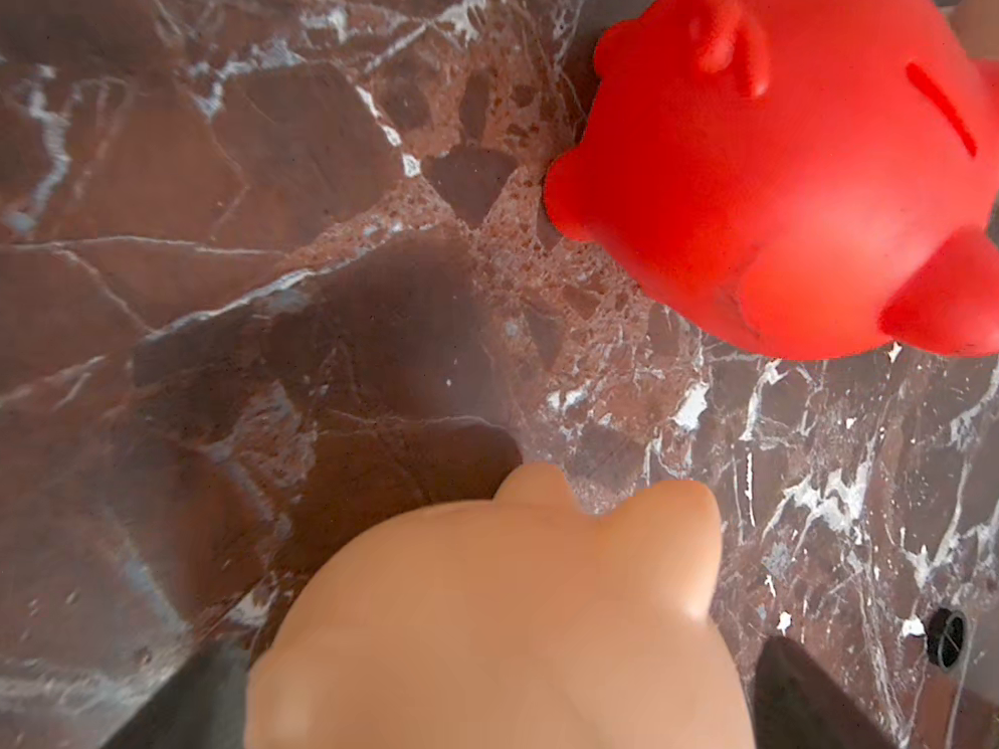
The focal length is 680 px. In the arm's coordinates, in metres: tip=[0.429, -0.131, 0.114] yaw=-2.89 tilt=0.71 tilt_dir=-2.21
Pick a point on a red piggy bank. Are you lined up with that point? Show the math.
Red piggy bank: at (791, 163)
Going straight down, the gripper lands at: (279, 479)
Offset right in the picture ≈ 0.091 m
Offset up in the picture ≈ 0.076 m
Picture right, in the arm's axes = (cos(yaw), sin(yaw)) = (cos(-2.89), sin(-2.89)) = (-0.969, -0.249)
Picture up, in the arm's axes = (-sin(yaw), cos(yaw)) = (0.249, -0.969)
Move = offset right × picture right + offset up × picture up = 0.091 × (-0.969, -0.249) + 0.076 × (0.249, -0.969) = (-0.069, -0.096) m
Target = tip + move = (0.429, -0.131) + (-0.069, -0.096) = (0.360, -0.227) m
Length of the move = √((-0.069)² + (-0.096)²) = 0.118 m
Lined up (within 0.02 m)? 0.118 ≥ 0.02, so no
